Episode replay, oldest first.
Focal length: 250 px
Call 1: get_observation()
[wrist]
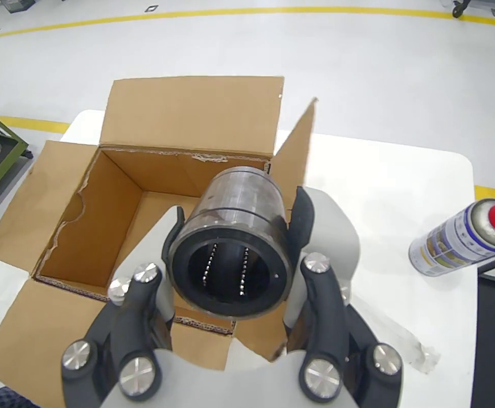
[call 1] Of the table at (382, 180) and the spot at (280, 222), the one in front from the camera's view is the spot at (280, 222).
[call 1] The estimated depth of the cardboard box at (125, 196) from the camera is 481 mm.
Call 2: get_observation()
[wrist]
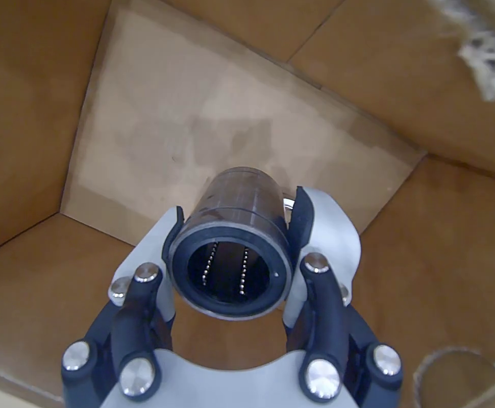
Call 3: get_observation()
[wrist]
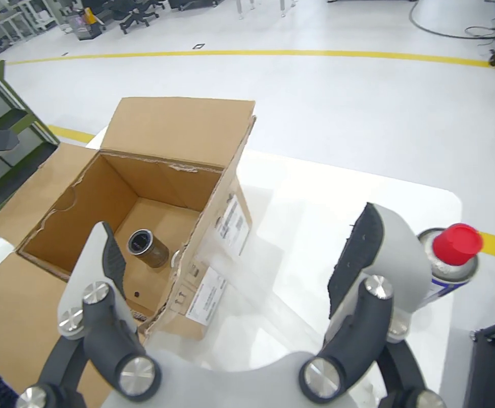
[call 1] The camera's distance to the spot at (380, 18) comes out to 1815 mm.
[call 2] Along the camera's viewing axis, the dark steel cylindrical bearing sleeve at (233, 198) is 110 mm out.
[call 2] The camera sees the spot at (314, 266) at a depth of 83 mm.
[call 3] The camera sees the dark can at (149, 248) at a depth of 416 mm.
